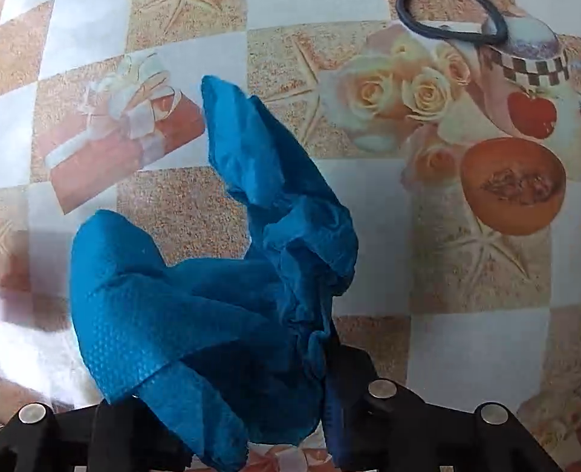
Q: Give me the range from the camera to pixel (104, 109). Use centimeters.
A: 16.7 centimeters
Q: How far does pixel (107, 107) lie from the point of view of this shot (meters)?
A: 0.166 meters
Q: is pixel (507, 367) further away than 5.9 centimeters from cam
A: yes
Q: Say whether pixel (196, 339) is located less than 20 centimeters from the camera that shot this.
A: yes
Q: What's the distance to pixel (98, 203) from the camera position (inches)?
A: 6.6 inches
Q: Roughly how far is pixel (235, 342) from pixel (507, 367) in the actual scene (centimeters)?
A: 13.3 centimeters
